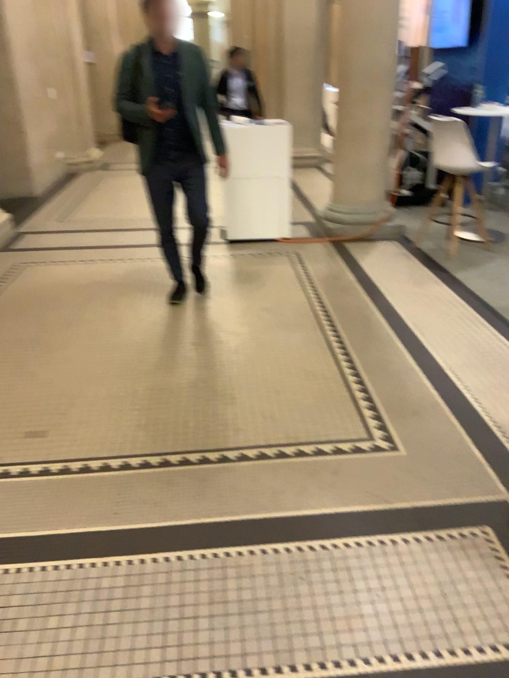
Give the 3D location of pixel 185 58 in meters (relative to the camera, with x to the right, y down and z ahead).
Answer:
(-0.43, -1.70, 3.45)

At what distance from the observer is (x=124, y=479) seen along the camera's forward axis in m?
2.24

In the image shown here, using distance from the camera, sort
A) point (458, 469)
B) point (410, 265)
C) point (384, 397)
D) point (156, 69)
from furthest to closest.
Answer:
point (410, 265), point (156, 69), point (384, 397), point (458, 469)

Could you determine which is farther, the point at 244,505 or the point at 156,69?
the point at 156,69

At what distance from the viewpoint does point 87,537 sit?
196 cm

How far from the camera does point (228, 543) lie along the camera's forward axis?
6.32 ft

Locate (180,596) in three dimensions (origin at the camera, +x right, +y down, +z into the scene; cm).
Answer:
(-23, 79, 174)

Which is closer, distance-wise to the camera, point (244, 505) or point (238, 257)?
point (244, 505)

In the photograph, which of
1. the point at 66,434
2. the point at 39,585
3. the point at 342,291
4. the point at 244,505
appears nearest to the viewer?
the point at 39,585

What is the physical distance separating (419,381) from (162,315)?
67.5 inches

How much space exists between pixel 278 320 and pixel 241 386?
845mm

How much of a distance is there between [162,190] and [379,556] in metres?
2.71

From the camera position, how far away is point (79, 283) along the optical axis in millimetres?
4328

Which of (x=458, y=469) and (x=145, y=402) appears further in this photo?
(x=145, y=402)

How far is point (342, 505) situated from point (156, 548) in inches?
26.6

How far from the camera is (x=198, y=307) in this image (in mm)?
3824

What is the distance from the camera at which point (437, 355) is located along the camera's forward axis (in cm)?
314

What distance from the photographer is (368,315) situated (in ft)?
12.0

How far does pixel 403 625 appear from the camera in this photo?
1633 mm

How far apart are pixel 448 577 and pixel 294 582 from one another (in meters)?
0.48

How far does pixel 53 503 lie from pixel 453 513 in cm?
147

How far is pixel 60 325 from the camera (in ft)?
11.9

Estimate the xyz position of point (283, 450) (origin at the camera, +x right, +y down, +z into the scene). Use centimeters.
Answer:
(12, 48, 239)
